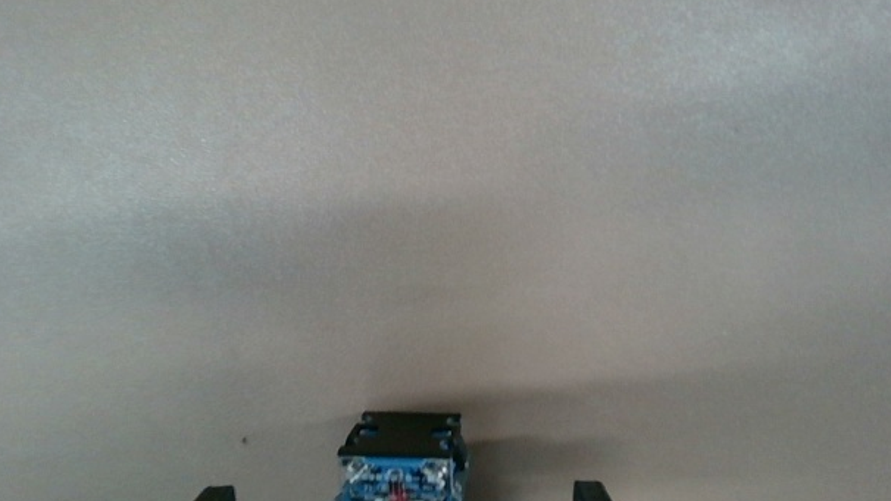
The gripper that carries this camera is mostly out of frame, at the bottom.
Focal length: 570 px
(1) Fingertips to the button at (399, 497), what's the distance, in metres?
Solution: 0.005 m.
